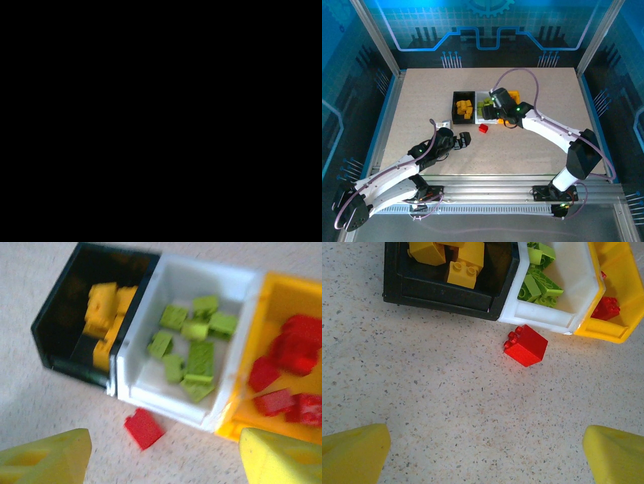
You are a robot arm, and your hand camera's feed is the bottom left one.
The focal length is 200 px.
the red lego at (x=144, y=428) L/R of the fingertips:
left
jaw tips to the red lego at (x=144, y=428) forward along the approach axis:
4.1 inches
